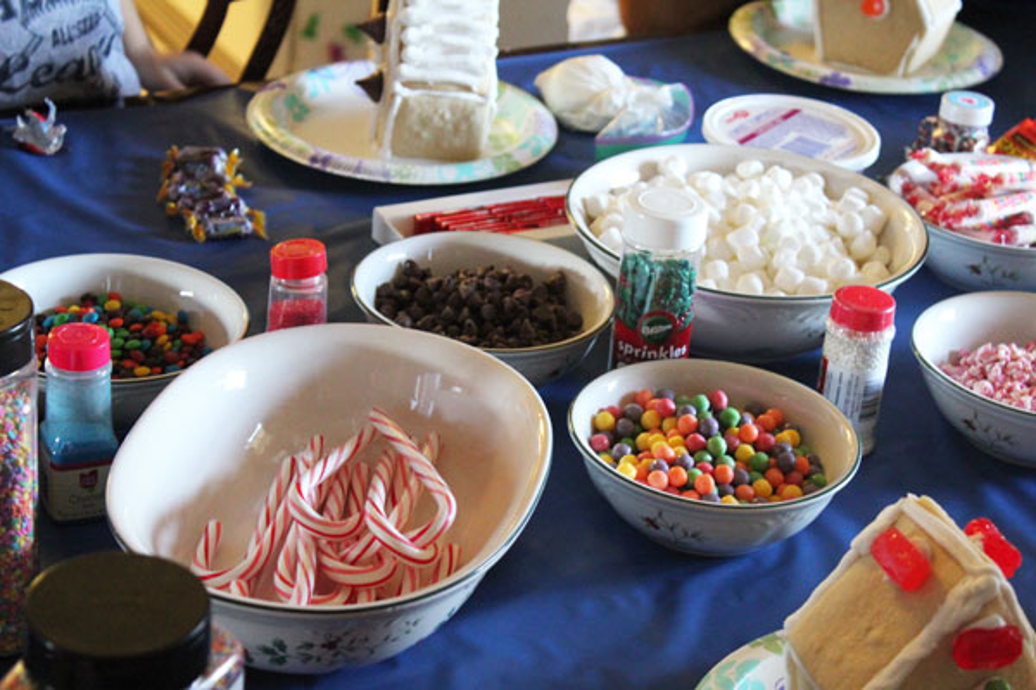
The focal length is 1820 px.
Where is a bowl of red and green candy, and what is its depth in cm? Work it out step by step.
Position in the image: (710, 452)
Opposite edges: (568, 428), (852, 473)
Size in pixels = sqrt((852 - 568)^2 + (473 - 428)^2) = 288 px
Real size ≈ 15.7 cm
Distance from the camera = focal length * real size / size in pixels = 1820 * 15.7 / 288 = 99.2 cm
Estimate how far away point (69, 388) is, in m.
0.930
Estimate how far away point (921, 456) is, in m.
1.070
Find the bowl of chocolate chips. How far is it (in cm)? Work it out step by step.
Position in the image: (491, 295)
Opposite edges: (356, 268), (608, 319)
Size in pixels = sqrt((608 - 356)^2 + (319 - 268)^2) = 257 px
Real size ≈ 15.7 cm
Distance from the camera = focal length * real size / size in pixels = 1820 * 15.7 / 257 = 111.2 cm
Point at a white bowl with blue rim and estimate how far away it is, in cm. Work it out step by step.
Position in the image: (738, 309)
Opposite edges: (565, 206), (903, 282)
Size in pixels = sqrt((903 - 565)^2 + (282 - 206)^2) = 346 px
Real size ≈ 21.2 cm
Distance from the camera = focal length * real size / size in pixels = 1820 * 21.2 / 346 = 111.5 cm
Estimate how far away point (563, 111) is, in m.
1.440
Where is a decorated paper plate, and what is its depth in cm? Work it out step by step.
Position in the image: (347, 119)
Opposite edges: (247, 116), (548, 147)
Size in pixels = sqrt((548 - 247)^2 + (147 - 116)^2) = 303 px
Real size ≈ 23.3 cm
Distance from the camera = focal length * real size / size in pixels = 1820 * 23.3 / 303 = 140.0 cm
